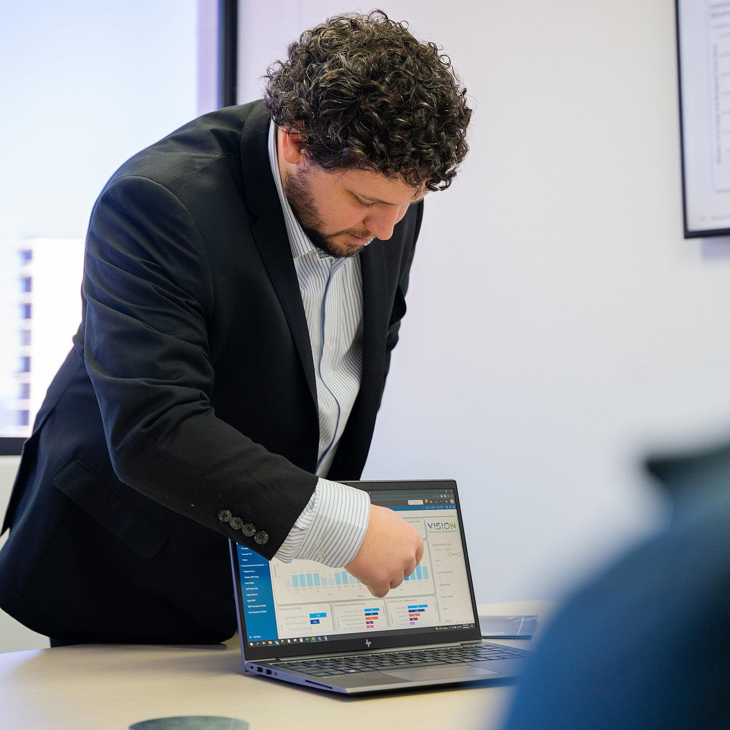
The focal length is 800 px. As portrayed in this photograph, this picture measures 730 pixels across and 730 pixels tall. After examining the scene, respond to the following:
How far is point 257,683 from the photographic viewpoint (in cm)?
90

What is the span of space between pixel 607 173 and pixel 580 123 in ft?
0.49

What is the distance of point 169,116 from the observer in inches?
100.0

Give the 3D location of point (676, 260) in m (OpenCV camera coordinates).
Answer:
(0.72, -0.24, 1.86)

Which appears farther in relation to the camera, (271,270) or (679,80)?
(679,80)

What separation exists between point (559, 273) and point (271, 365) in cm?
109

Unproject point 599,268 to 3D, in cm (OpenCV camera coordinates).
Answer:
(57, -23, 195)

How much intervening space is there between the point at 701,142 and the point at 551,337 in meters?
0.56

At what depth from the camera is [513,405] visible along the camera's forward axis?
2043 millimetres

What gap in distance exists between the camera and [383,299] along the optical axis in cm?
130

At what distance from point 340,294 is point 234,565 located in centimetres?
47

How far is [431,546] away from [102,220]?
0.63m

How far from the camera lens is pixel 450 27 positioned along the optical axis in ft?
7.09

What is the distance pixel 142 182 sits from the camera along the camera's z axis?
1.01 meters

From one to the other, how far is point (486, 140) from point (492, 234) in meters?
0.25

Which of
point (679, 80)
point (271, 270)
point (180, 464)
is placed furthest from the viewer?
point (679, 80)

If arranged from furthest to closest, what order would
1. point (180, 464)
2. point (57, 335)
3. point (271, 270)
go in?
point (57, 335) → point (271, 270) → point (180, 464)

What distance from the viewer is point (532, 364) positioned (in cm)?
202

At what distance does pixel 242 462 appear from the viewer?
2.94 feet

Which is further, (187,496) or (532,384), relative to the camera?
(532,384)

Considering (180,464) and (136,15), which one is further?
(136,15)

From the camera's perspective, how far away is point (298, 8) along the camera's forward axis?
2.42 m

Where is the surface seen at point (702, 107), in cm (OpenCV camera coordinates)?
(77, -59, 182)
